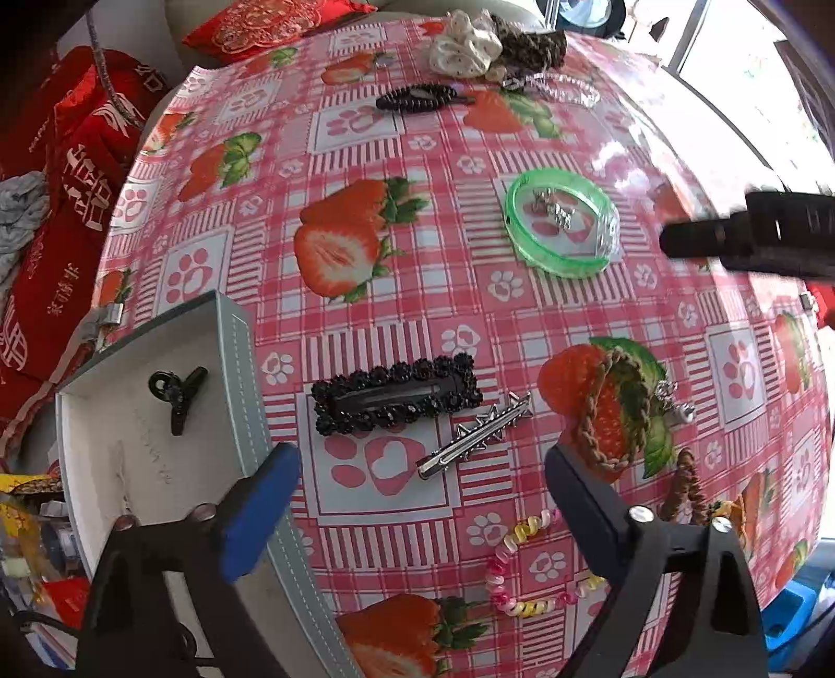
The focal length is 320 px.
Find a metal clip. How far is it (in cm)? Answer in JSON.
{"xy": [491, 424], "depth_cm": 14.8}
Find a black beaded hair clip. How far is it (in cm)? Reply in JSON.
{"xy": [381, 396], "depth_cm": 14.9}
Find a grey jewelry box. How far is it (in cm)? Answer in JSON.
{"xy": [204, 462], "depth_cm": 14.4}
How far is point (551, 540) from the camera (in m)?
0.13
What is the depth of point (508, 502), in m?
0.14
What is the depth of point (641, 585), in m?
0.04
